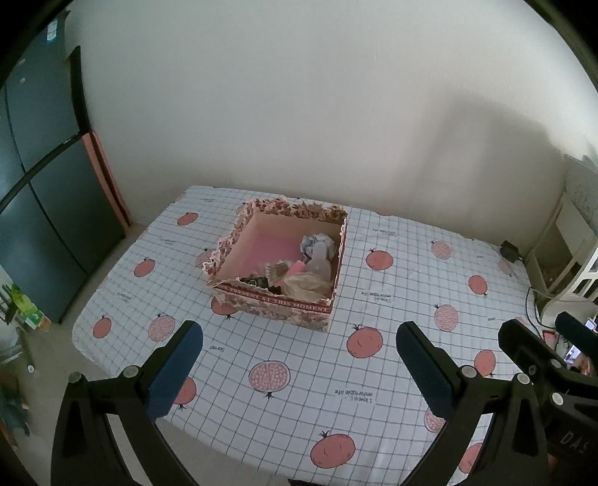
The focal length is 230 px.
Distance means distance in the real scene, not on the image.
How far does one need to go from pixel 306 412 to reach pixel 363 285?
0.948 feet

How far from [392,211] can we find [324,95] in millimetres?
423

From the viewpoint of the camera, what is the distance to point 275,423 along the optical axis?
1.004ft

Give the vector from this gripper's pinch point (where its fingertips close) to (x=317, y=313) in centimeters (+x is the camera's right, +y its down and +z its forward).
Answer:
(3.3, 5.8, 23.9)

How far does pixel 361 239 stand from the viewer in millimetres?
585

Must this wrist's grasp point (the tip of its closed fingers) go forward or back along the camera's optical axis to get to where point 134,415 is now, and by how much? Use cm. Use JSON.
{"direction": "back", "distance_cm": 8.7}

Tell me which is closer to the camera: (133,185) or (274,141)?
(274,141)

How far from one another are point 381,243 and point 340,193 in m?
0.24

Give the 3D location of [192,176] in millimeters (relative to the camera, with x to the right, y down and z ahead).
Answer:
(-456, -349, 878)

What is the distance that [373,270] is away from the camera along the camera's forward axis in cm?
51.5

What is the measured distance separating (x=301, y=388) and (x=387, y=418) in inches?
6.37

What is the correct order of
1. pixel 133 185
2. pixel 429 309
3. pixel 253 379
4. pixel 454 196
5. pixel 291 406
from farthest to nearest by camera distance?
pixel 133 185
pixel 454 196
pixel 429 309
pixel 253 379
pixel 291 406

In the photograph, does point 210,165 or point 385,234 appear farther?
point 210,165

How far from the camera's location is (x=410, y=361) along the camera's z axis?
0.293 feet

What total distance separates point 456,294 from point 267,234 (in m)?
0.51

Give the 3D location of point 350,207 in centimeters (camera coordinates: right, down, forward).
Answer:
(16.1, -15.2, 67.9)

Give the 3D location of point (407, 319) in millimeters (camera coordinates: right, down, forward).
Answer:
(227, 130, 426)

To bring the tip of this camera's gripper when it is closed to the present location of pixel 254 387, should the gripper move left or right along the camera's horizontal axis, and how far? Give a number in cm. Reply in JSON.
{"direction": "left", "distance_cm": 7.6}

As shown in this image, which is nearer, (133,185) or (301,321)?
(301,321)

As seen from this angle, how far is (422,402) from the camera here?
307 millimetres

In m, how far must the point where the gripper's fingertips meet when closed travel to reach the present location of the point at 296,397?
0.29

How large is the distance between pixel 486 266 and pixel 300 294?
1.855ft

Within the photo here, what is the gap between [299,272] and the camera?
418 mm

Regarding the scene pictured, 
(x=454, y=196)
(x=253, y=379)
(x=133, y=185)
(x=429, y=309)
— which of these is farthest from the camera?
(x=133, y=185)

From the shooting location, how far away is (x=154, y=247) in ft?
1.94

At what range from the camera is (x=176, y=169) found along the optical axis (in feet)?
2.88

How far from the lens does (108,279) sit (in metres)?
0.51
